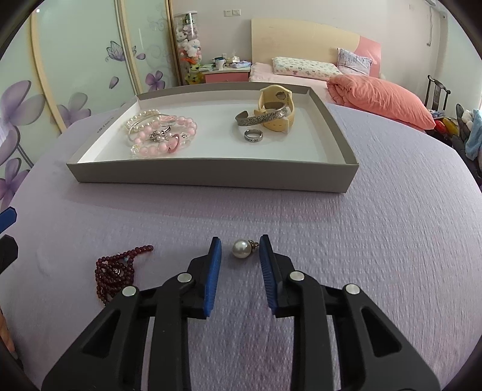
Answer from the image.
Input: Hey, how wide's the pearl pendant?
Output: Looks like 1.4 cm.
Input: Tell me the distance between the camera and the desk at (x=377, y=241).
Output: The depth is 12.2 cm.
